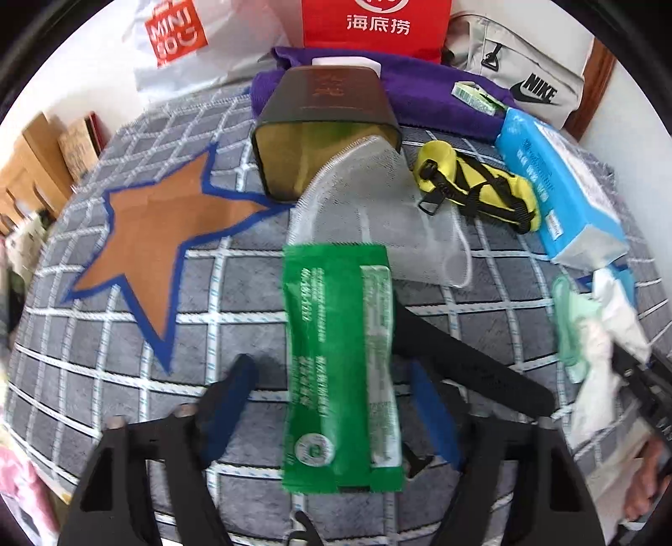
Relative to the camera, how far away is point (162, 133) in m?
0.214

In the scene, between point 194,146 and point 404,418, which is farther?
point 194,146

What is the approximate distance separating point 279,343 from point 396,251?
83 millimetres

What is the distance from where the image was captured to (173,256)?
0.461 feet

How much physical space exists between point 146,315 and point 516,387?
218 millimetres

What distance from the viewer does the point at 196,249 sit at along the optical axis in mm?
143

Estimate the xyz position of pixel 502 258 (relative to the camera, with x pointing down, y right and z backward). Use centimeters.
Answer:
(-2.3, 11.7, -14.9)

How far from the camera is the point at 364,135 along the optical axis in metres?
0.114

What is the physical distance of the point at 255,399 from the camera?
0.110 m

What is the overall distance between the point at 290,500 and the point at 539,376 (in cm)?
15.5

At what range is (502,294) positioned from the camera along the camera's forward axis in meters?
0.136

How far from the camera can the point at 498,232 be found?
0.521 feet

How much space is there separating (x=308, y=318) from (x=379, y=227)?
0.084m

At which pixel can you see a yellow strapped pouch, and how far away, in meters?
(475,185), 0.141 meters

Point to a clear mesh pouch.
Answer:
(378, 210)

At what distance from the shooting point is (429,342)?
12.0cm

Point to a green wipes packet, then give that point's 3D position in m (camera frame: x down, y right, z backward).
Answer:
[340, 369], at (0.027, 0.003, -0.087)

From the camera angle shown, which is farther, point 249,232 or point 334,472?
point 249,232

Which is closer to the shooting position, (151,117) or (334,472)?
(334,472)

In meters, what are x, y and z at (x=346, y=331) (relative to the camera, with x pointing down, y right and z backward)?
(0.014, 0.005, -0.091)

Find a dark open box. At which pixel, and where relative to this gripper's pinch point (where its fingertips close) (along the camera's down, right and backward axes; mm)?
(328, 122), offset (-119, -2, 23)
